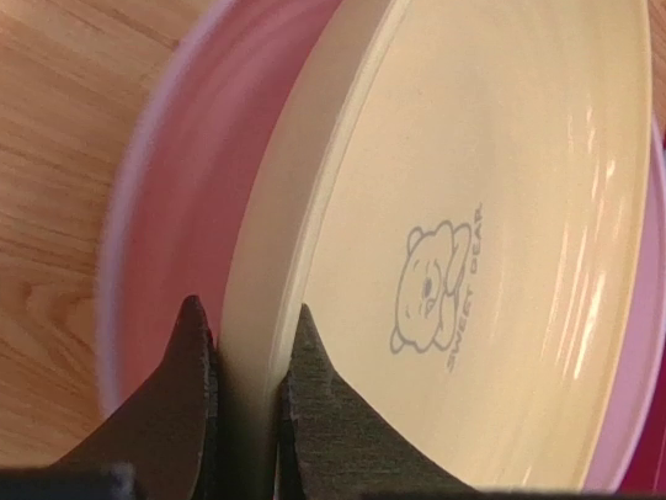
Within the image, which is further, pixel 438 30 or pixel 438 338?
pixel 438 338

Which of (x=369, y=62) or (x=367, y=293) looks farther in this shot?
(x=367, y=293)

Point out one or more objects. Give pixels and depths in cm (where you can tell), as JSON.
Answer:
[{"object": "yellow plate", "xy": [496, 139], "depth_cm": 20.1}, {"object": "pink plate", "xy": [201, 122]}]

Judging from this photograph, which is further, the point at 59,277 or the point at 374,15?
the point at 59,277

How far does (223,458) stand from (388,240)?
0.098 meters

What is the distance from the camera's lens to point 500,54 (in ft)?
0.636

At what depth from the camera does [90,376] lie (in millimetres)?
206

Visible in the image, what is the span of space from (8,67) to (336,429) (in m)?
0.158

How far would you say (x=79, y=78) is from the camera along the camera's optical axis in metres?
0.211

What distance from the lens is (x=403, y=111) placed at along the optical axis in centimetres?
16.8

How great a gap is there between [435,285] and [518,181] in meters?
0.043

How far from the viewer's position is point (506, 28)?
192 mm

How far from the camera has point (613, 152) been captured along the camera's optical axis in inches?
9.35

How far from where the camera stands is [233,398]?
0.097 metres

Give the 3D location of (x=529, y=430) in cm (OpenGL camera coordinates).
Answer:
(5.3, -4.9, -22.5)

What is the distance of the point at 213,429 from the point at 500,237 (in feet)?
0.455

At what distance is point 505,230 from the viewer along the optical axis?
0.698 ft

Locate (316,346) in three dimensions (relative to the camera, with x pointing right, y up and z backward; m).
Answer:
(-0.003, -0.014, -0.118)
